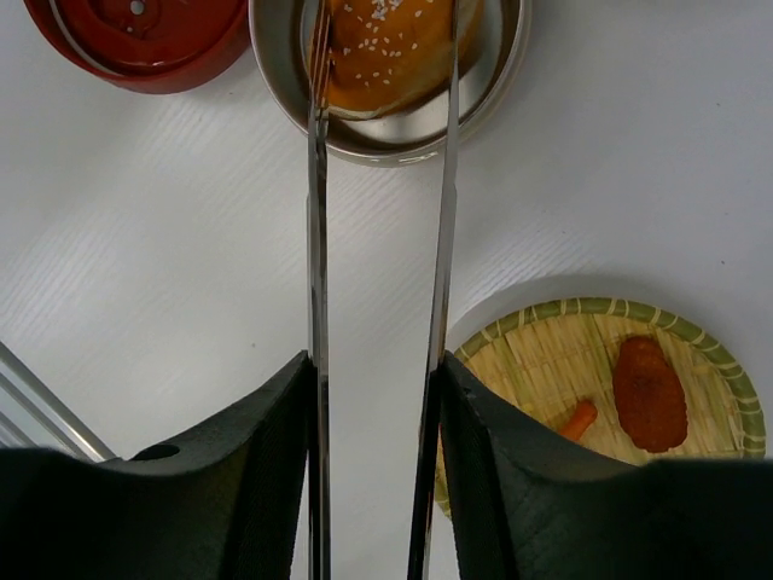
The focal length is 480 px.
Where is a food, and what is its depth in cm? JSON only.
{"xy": [650, 404], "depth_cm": 23.9}
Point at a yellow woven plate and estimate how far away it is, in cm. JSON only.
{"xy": [546, 357], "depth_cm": 25.4}
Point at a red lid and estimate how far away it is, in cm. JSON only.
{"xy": [146, 45], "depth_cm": 22.7}
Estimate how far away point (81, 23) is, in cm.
23.0
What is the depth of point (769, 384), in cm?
24.8
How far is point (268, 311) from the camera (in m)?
0.29
